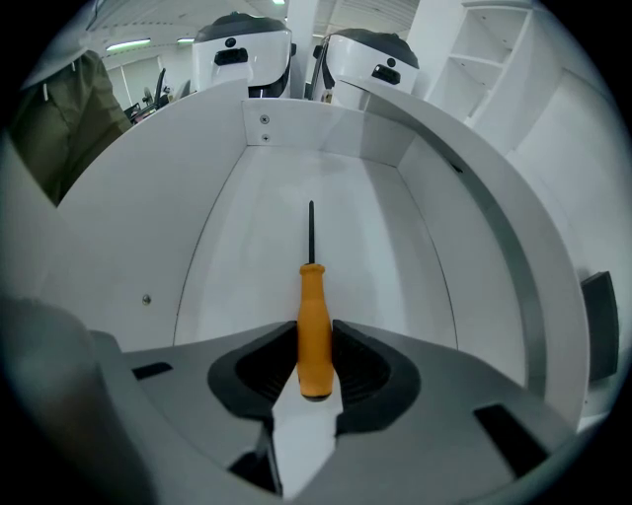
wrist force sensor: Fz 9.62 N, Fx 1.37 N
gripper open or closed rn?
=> It's partly open, with the jaws closed around the object between them.
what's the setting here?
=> Bright white indoor room, inside a white open-topped box
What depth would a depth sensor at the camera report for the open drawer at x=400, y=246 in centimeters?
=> Estimated at 16.4 centimetres.
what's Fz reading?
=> Fz is reading 9.62 N.
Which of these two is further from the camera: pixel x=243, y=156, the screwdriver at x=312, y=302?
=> Pixel x=243, y=156 is farther.
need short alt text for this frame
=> Gripper holding an orange-handled screwdriver over a white bin
